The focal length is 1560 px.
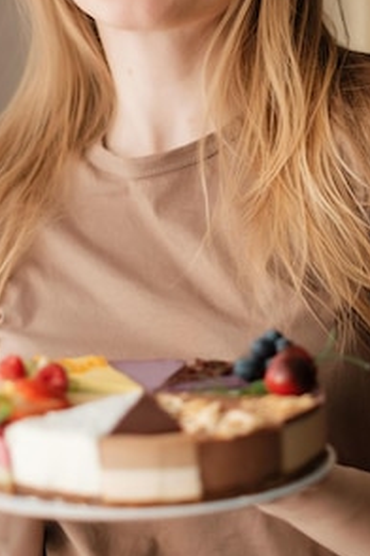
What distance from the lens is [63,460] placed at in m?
1.07

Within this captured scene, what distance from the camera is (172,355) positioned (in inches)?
51.3

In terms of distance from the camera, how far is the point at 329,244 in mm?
1308

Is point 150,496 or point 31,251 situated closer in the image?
point 150,496

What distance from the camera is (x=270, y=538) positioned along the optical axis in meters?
1.30

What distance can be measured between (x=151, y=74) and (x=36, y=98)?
173 millimetres

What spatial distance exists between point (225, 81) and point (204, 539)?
1.32ft

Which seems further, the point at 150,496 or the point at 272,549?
the point at 272,549

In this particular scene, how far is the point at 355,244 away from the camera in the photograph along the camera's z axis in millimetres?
1303

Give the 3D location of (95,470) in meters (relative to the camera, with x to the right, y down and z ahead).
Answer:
(-0.06, 0.13, 1.06)

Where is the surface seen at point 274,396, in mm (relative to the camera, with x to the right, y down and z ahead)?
(63, 84, 1106)

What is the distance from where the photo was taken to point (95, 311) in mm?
1351

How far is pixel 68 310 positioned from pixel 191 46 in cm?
26

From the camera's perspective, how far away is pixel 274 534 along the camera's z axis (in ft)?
4.25

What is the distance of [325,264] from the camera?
130 centimetres

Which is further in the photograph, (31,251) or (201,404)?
(31,251)

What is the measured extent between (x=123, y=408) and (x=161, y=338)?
21 centimetres

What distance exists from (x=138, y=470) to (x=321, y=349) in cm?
29

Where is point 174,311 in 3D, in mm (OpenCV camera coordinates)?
(-9, 28, 1314)

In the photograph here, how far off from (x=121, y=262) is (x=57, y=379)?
0.26 meters

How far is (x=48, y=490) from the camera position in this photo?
1.07m
